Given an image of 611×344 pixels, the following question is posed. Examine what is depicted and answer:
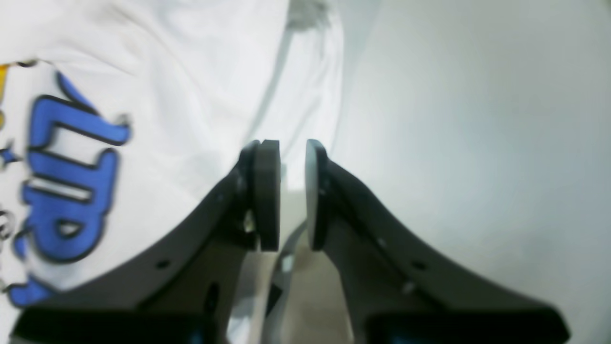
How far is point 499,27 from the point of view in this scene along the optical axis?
0.174 m

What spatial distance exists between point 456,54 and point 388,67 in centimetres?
4.7

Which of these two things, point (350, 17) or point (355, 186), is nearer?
point (355, 186)

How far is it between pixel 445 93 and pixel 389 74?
0.040m

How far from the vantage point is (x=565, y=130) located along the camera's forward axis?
169mm

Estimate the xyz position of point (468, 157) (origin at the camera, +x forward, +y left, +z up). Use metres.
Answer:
(0.172, -0.108, 0.010)

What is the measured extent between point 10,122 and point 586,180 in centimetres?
39.0

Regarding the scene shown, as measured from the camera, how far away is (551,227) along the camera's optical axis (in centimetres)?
16.7

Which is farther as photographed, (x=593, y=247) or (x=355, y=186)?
(x=593, y=247)

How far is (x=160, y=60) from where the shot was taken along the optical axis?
0.176 meters

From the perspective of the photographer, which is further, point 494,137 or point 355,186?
point 494,137

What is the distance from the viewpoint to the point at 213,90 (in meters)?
0.176

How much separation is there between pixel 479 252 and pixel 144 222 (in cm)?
22.3

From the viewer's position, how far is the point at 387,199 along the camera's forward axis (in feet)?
0.567

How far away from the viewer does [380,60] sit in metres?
0.176

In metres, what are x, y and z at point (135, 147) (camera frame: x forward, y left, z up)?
(0.177, 0.114, 0.017)

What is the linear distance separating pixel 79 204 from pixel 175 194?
0.220 ft

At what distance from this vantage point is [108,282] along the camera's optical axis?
0.051 meters

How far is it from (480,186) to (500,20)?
113mm

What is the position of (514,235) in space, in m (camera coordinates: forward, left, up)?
(0.168, -0.137, -0.041)

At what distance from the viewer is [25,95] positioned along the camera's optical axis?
17.9cm
